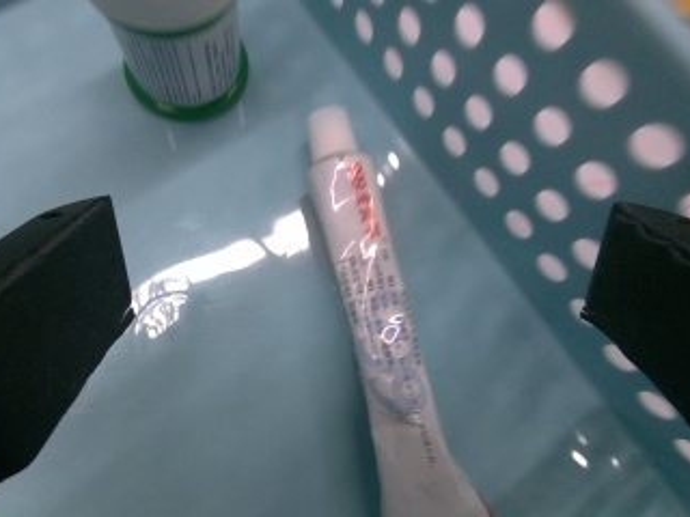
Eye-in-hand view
Check: the point at <404, 436> nearer than 11 inches to camera? Reply YES or NO. -> YES
Need depth of the point at <143, 162> from the camera. -> 5.6 inches
If I'm looking through this camera, how far away is the point at <39, 169>? -> 5.5 inches
So which is further, the point at <231, 147> or the point at <617, 119>? -> the point at <231, 147>
